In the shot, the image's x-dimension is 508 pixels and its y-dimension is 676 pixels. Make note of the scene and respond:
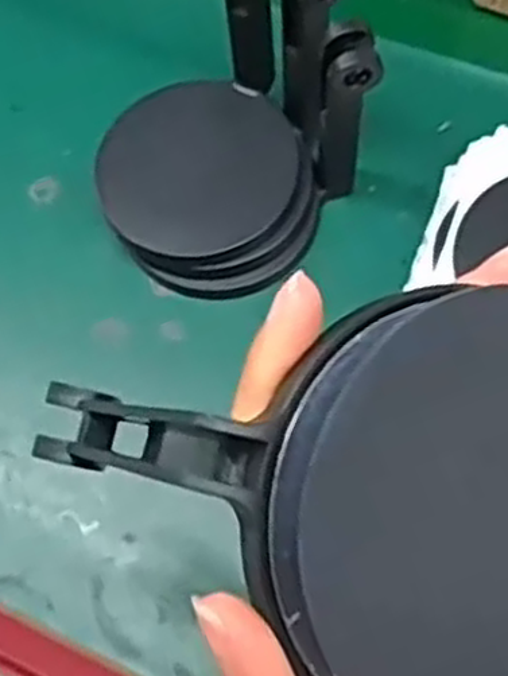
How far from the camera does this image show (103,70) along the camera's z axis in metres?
0.519

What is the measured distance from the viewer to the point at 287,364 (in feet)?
0.664

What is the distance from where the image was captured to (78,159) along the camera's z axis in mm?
498

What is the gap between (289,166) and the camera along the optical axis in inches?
18.22

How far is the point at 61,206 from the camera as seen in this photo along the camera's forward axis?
1.607 ft

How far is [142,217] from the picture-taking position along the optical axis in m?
0.457

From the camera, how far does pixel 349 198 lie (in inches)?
18.95

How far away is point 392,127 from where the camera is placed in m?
0.484
